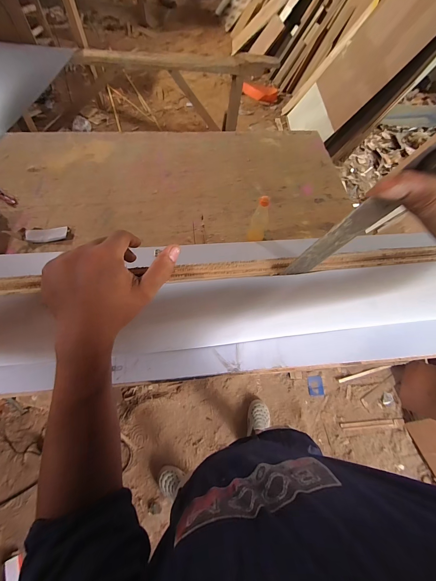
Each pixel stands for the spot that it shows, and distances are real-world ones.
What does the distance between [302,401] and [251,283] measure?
3.586 ft

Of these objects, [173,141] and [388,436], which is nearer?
[173,141]

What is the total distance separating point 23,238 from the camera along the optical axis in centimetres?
91.3

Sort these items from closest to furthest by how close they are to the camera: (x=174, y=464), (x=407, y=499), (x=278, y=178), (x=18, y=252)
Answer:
(x=407, y=499) → (x=18, y=252) → (x=278, y=178) → (x=174, y=464)

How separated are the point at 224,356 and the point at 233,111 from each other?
92.35 inches

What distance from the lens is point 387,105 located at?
2.03m

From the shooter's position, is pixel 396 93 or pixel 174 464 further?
pixel 396 93

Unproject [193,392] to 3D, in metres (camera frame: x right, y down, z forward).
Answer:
(-0.150, 0.622, 1.492)

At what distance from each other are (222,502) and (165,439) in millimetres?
1290

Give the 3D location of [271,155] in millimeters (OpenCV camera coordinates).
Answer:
(268, -678, 1231)

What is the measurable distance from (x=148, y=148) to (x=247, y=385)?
1415 mm

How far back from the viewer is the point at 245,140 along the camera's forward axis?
1285 millimetres

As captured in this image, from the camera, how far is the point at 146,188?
1.07 m

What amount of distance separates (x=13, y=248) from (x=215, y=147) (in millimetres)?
1008

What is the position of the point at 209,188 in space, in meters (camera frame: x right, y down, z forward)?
(-0.038, -0.458, 1.106)

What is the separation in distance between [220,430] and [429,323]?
1.17 metres

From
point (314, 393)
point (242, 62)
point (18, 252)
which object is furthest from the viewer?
point (242, 62)

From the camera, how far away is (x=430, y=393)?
1471 millimetres

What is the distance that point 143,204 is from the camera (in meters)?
1.02

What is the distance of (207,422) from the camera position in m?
1.45

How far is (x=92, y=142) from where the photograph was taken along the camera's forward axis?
3.984 feet

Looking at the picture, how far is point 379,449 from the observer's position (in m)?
1.41

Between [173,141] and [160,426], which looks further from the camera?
[160,426]
